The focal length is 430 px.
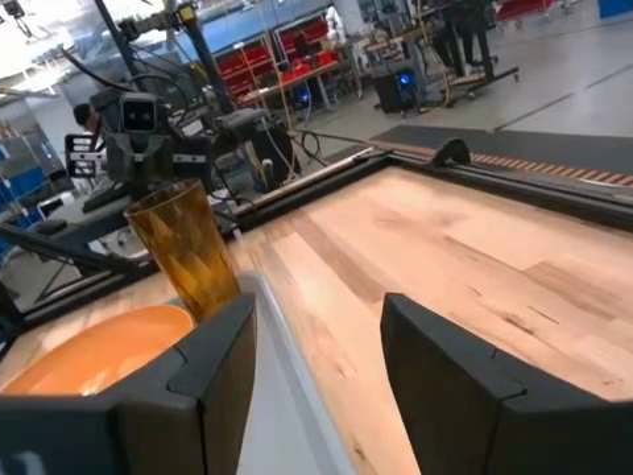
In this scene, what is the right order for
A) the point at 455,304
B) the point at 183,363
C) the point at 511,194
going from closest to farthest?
the point at 183,363 < the point at 455,304 < the point at 511,194

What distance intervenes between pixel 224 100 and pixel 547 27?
20.900 ft

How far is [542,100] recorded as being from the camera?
4.195 metres

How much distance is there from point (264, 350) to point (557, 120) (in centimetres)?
389.8

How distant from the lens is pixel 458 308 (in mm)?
388

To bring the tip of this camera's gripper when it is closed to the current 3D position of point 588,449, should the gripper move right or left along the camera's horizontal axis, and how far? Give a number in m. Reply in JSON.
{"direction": "right", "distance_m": 0.027}

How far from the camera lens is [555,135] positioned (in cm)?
336.4

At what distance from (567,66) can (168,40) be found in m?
4.842

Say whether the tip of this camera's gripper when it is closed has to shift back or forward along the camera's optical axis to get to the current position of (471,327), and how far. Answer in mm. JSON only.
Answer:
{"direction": "forward", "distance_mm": 252}

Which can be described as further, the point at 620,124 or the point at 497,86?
the point at 497,86

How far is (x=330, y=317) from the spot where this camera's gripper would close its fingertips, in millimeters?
338

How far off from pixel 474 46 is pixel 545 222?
5.901 metres

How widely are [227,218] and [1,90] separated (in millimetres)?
5332

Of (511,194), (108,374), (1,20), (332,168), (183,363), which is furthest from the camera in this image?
(1,20)

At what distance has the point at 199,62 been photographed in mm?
1645

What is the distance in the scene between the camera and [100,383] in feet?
1.522

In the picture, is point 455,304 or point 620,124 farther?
point 620,124

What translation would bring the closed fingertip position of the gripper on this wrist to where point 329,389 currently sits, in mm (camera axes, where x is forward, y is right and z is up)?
(240, 9, -104)

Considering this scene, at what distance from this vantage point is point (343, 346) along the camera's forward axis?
393 millimetres

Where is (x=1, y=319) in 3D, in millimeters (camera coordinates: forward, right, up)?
(701, -557, -146)

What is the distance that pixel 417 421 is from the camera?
0.287 ft

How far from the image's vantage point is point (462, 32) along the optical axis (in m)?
5.320

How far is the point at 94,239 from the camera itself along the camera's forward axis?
113.5 centimetres

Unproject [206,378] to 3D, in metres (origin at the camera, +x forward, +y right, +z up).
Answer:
(0.065, -0.017, -0.022)

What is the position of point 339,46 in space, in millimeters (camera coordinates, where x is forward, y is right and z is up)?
(5599, 284, 2467)

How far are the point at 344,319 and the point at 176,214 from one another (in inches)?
8.06

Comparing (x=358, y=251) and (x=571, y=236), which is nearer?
(x=571, y=236)
